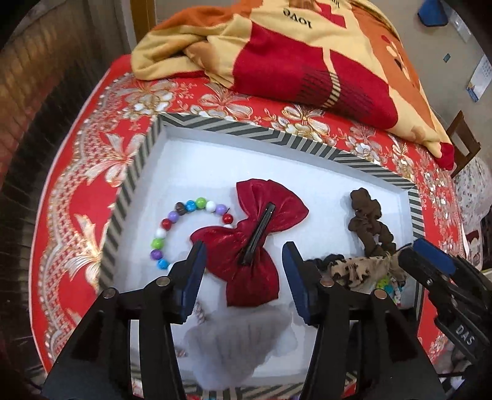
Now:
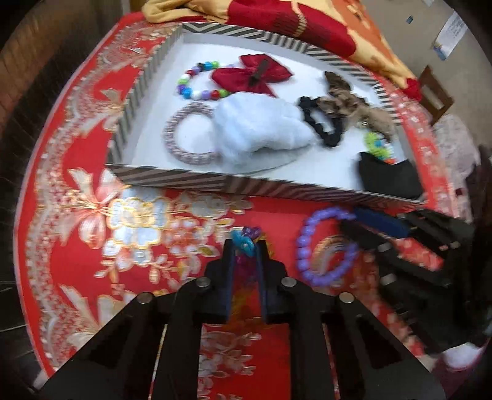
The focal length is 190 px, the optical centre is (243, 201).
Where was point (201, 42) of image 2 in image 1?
[190, 138]
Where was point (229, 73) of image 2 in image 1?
[214, 238]
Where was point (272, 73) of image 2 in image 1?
[278, 223]
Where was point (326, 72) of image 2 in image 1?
[353, 193]
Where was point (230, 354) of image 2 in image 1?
out of view
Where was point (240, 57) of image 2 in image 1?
[237, 187]
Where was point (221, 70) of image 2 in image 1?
[204, 233]
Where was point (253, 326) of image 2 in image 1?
out of view
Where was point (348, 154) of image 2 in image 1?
hidden
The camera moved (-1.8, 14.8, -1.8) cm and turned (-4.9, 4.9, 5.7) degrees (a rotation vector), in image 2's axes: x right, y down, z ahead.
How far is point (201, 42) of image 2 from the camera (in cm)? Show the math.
Match in image 1: (190, 138)
Lens distortion: too large to triangulate
Depth ~ 19.0 cm
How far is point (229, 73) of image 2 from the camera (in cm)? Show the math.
Match in image 1: (214, 238)
Lens distortion: too large to triangulate
Depth ~ 16.0 cm
